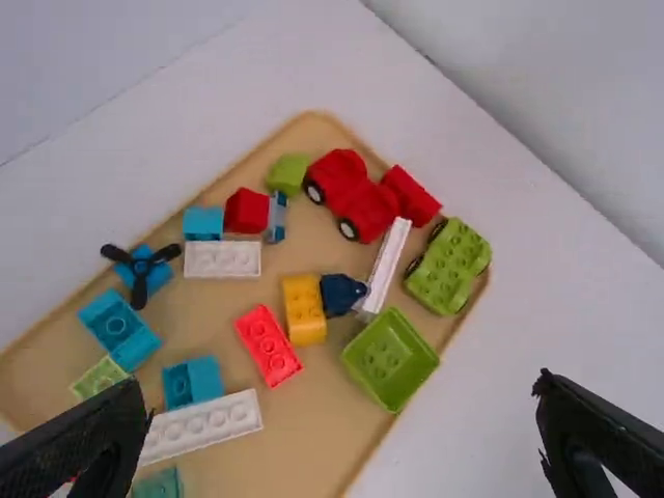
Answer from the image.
Would you say the claw sits to the left of the paler yellow block at (305, 316)? Reply YES or NO.

NO

Should the gripper move to the right or to the left in order to line up with the tray at (324, 424)?

left

In reach or out of reach: with a 6 inches straight-line reach from the fingertips, is the white block at (192, 427) within reach? Reply YES or NO.

NO

To drag the white block at (192, 427) across to the paler yellow block at (305, 316), does it go up or down in the image?

up

Up or down in the image: which way must the tray at (324, 424) move to reach the paler yellow block at (305, 316)?

up

